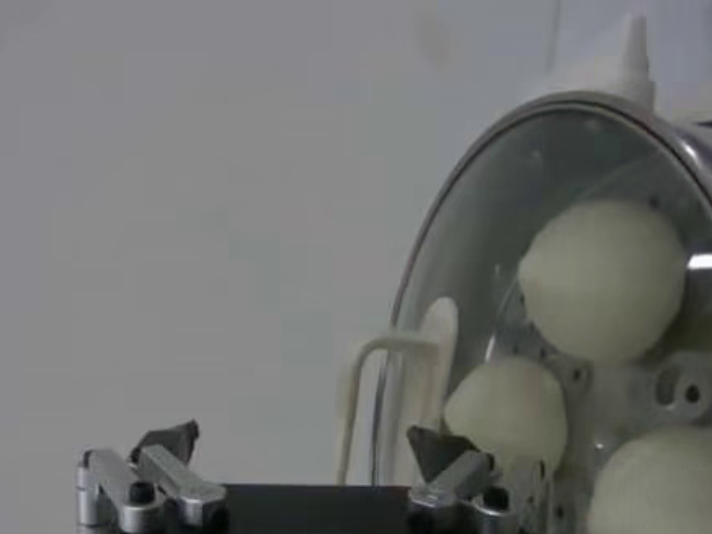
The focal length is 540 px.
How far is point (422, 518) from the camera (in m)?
0.15
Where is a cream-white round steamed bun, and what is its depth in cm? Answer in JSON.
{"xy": [605, 260], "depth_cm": 23.7}
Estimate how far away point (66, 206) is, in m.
0.56
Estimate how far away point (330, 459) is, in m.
0.60
